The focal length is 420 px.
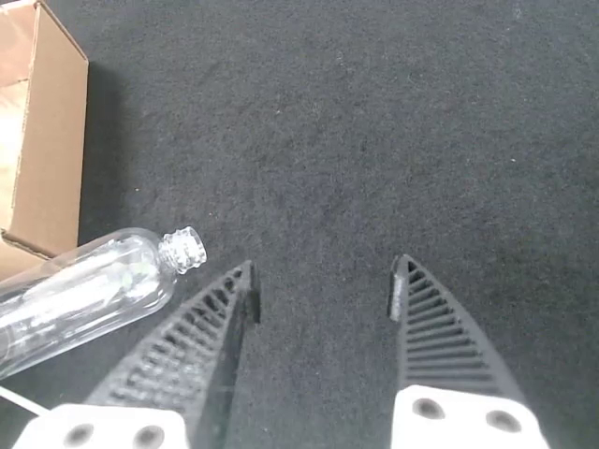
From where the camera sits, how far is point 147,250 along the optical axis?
0.631ft

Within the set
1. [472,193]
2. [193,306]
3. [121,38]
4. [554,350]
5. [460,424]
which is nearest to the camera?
[460,424]

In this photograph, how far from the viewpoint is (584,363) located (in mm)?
174

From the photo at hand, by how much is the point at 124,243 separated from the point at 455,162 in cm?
16.8

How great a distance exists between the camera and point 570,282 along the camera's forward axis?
0.614ft

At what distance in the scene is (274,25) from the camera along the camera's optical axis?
28.2 cm

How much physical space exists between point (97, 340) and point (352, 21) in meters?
0.237

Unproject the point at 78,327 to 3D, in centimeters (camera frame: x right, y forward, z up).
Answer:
(-9.7, 19.2, -4.9)

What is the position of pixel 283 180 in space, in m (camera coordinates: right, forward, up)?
(-0.006, 0.233, 0.022)

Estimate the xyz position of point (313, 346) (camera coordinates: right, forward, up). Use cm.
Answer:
(0.9, 19.5, -5.8)

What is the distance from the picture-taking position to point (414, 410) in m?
0.081

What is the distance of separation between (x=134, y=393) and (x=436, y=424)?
0.058 m

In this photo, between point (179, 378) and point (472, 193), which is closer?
point (179, 378)

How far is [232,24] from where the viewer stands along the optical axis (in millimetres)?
289

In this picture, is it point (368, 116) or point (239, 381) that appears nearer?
point (239, 381)

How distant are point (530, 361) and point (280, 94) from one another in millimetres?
189

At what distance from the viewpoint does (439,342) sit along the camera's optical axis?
0.322 ft

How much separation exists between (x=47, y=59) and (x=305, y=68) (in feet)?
0.491

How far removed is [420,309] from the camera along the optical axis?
0.111 m

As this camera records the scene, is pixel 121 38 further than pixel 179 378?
Yes

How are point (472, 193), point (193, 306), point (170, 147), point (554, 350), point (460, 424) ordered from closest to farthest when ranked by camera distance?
point (460, 424), point (193, 306), point (554, 350), point (472, 193), point (170, 147)

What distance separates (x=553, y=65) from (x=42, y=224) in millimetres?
282

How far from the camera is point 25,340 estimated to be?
0.613 feet
